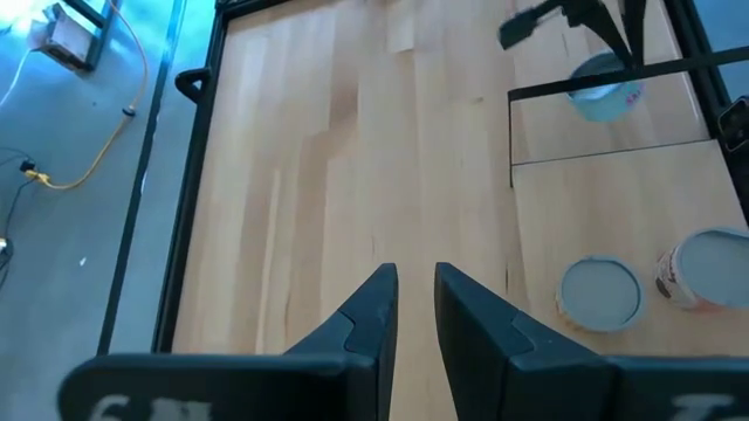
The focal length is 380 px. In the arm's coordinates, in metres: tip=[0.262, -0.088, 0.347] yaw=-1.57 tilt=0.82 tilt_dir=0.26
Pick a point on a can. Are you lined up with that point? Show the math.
Can: at (703, 268)
Spot straight below the gripper: (471, 362)
Error right in the image: about 0.195 m
Error up in the image: about 0.060 m
Image right, in the arm's axes = (cos(yaw), sin(yaw)) = (cos(-1.57), sin(-1.57)) = (0.001, -1.000)
Image up, in the arm's axes = (-sin(yaw), cos(yaw)) = (1.000, 0.001)
Move = error right * image right + error up * image up = 0.195 * (0.001, -1.000) + 0.060 * (1.000, 0.001) = (0.060, -0.195) m
New position = tip + move = (0.262, -0.088) + (0.060, -0.195) = (0.322, -0.283) m
Distance to move = sqrt(0.060^2 + (-0.195)^2) = 0.204 m
Lined up (within 0.02 m)? 0.204 >= 0.02, so no
